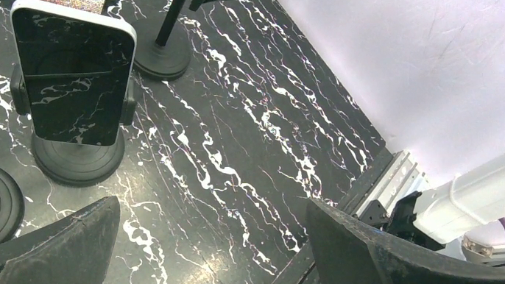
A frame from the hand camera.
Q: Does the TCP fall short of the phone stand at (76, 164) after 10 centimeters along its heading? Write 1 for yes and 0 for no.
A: 1
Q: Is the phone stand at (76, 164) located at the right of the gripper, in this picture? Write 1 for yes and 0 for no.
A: 0
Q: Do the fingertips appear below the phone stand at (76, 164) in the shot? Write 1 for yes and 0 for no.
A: 1
